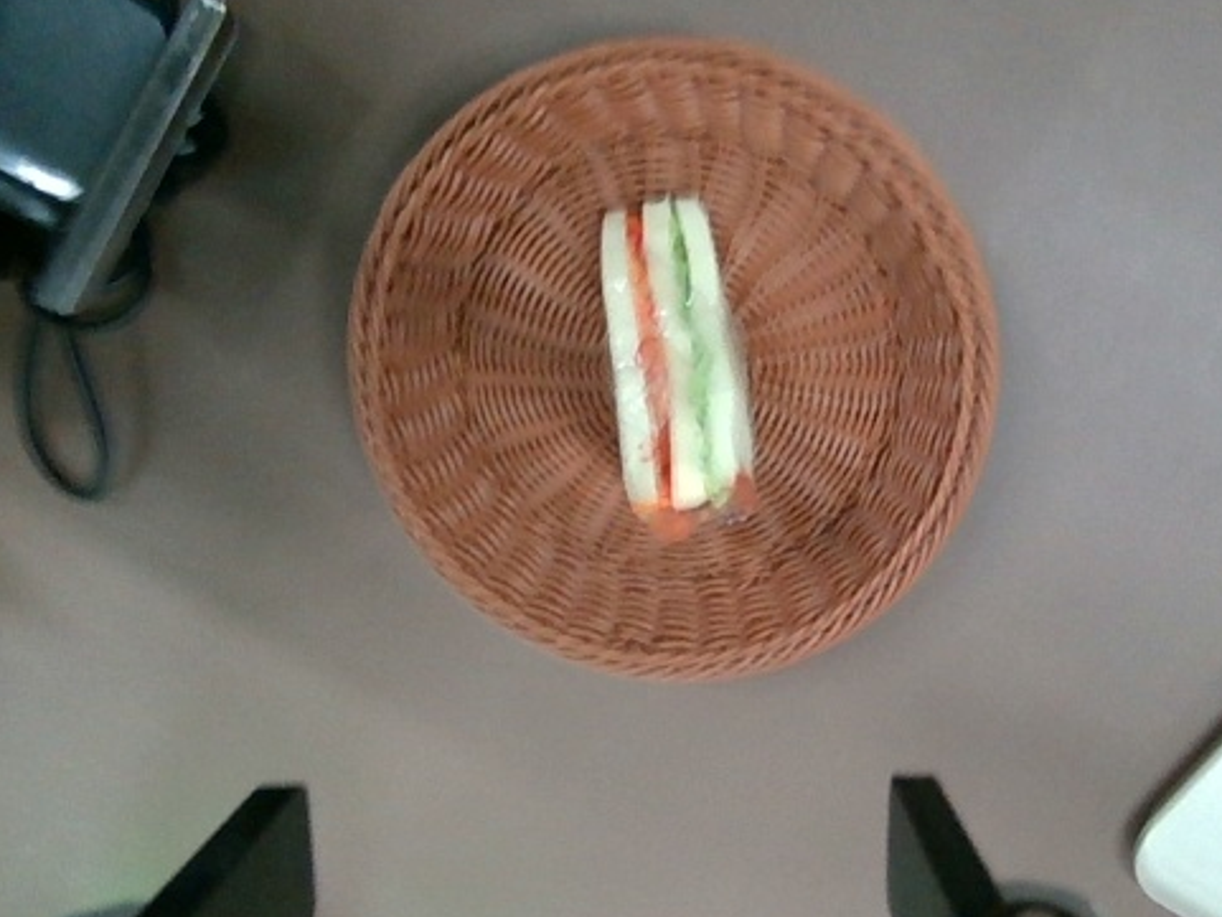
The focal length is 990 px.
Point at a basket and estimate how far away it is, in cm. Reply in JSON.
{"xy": [857, 288], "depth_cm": 46.5}
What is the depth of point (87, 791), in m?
0.592
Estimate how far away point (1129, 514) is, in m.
0.505
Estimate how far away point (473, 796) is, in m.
0.578
